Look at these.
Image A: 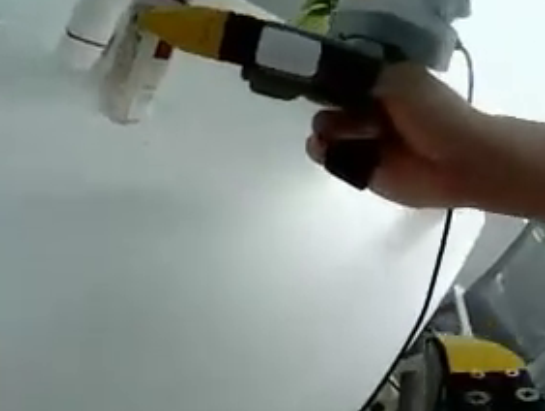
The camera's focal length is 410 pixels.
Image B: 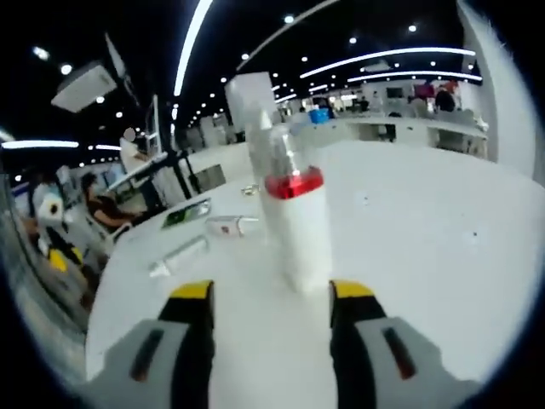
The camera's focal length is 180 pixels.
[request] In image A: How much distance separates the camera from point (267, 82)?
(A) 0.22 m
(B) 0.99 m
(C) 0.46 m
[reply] A
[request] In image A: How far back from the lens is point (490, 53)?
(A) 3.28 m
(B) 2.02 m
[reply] B
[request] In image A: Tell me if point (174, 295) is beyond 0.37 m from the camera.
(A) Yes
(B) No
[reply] B
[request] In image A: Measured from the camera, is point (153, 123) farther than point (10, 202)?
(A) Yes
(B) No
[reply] A
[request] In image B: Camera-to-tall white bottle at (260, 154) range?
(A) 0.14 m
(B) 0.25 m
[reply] A
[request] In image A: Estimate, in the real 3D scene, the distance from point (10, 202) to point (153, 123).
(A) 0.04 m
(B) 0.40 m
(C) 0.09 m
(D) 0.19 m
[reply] D
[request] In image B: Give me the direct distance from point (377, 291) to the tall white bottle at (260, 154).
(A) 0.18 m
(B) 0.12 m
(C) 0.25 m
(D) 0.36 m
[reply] A
